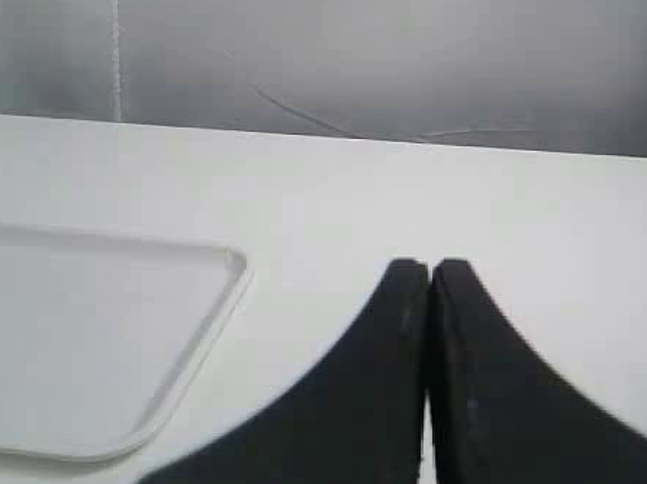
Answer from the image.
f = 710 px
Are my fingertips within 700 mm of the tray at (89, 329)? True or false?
True
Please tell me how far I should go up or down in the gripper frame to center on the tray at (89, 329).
Down 182 mm
